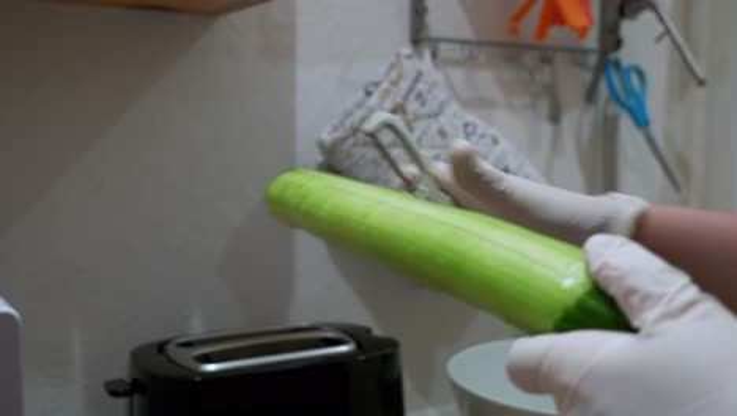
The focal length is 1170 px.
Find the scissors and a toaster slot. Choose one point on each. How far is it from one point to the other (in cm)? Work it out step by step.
Scissors: at (637, 106), depth ≈ 128.5 cm
Toaster slot: at (257, 349), depth ≈ 102.2 cm
Offset in the image plane ≈ 45.7 cm
Depth offset = 128.5 − 102.2 = 26.3 cm
Total distance = √(offset in the image plane² + depth offset²) = √(45.7² + 26.3²) = 52.7 cm
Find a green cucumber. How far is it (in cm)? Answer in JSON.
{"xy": [449, 251], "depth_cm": 78.6}
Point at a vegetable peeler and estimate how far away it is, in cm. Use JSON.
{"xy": [411, 152], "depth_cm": 103.8}
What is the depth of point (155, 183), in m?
1.090
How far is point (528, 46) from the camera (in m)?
1.264
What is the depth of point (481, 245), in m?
0.767
